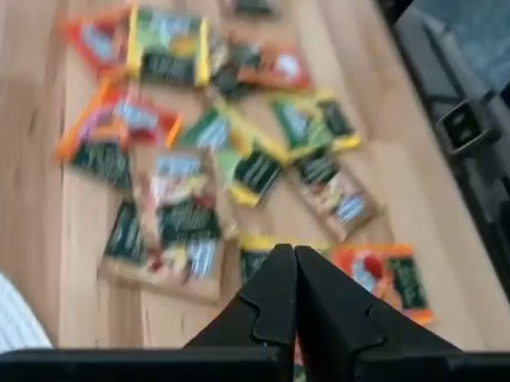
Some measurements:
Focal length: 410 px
Input: Tool tip moves 8 centimeters along its heading. Still short of the orange packet located at <379, 264> afterwards? Answer yes or no.
Output: yes
Input: Where does the orange packet located at <379, 264> sit laterally compared with the fingertips?
Output: Estimate: 8.1 centimeters right.
